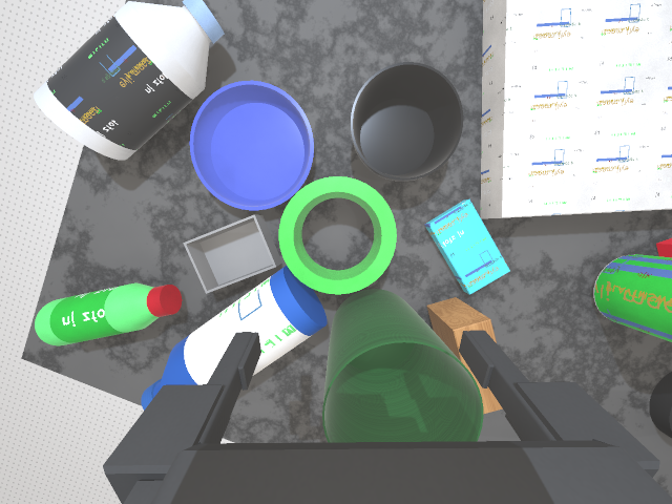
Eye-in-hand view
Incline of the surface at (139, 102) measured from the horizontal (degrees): 58°
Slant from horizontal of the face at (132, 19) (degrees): 4°
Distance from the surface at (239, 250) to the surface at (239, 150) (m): 0.101 m
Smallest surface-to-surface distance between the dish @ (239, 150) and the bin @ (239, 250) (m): 0.004 m
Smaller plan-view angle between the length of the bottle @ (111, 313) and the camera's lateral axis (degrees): 12°
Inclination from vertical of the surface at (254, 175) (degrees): 90°
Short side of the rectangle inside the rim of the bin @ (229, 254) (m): 0.049 m
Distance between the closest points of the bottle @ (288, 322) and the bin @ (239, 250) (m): 0.005 m
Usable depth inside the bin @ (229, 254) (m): 0.023 m
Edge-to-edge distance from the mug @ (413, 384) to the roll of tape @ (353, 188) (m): 0.014 m
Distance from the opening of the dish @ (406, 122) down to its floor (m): 0.035 m
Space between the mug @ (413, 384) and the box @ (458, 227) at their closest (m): 0.056 m
